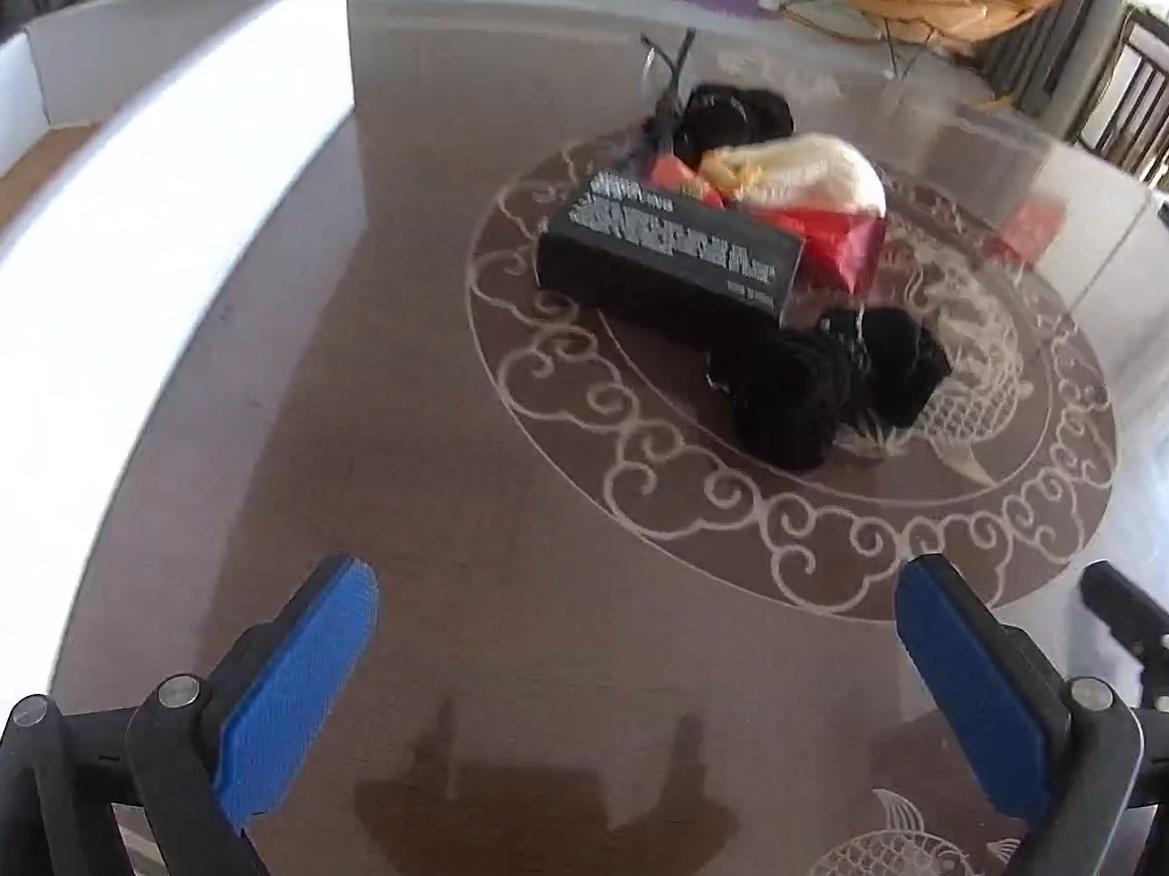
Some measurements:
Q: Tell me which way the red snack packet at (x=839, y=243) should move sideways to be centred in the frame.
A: Left.
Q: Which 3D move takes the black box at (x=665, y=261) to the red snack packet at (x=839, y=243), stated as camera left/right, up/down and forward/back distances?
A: Right 3 inches; up 1 inch; forward 1 inch.
